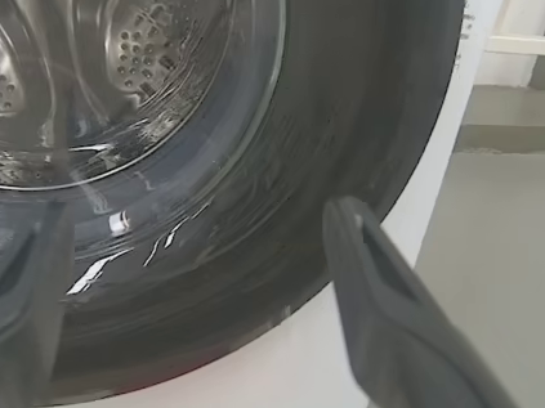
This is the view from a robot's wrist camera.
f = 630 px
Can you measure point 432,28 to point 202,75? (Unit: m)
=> They're about 0.141 m apart.
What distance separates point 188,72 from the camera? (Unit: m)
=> The depth is 0.399 m.
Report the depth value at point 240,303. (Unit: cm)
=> Its depth is about 42.1 cm.
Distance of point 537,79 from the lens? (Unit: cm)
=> That's 168.2 cm.
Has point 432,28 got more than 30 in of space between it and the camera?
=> No
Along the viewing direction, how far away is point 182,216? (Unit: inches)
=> It's about 16.2 in away.
